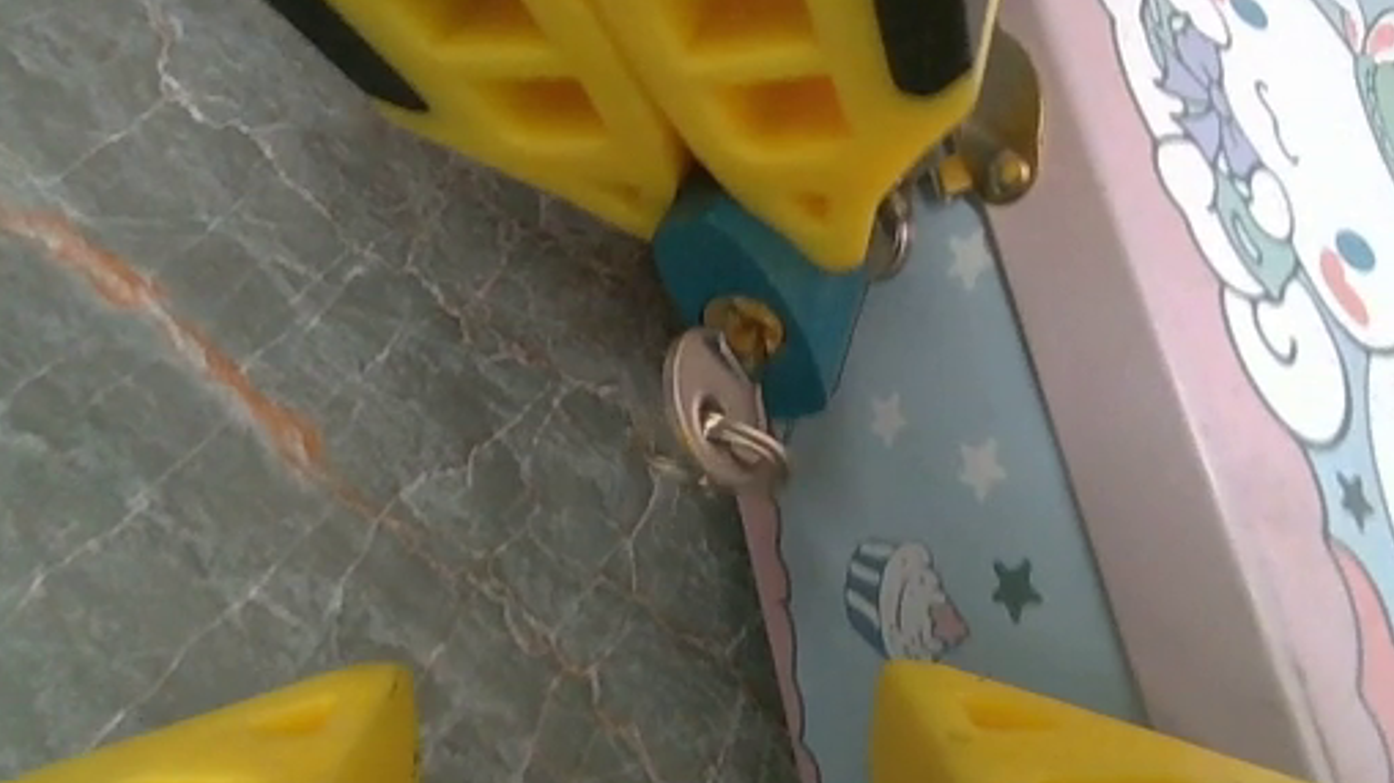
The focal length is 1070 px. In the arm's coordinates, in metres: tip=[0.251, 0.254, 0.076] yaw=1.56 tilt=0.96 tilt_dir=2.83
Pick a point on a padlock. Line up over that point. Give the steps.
Padlock: pixel (765, 288)
Where the gripper would land: (463, 751)
Error right in the image: about 0.006 m
Error up in the image: about 0.036 m
Image right, in the arm's axes = (cos(yaw), sin(yaw)) = (cos(1.56), sin(1.56)) = (0.011, 1.000)
Image up, in the arm's axes = (-sin(yaw), cos(yaw)) = (-1.000, 0.011)
Move = error right * image right + error up * image up = 0.006 * (0.011, 1.000) + 0.036 * (-1.000, 0.011) = (-0.036, 0.006) m
Goal = tip + move = (0.251, 0.254) + (-0.036, 0.006) = (0.215, 0.260) m
Distance to move = sqrt((-0.036)^2 + 0.006^2) = 0.036 m
Already lined up (within 0.02 m)? 0.036 >= 0.02, so no
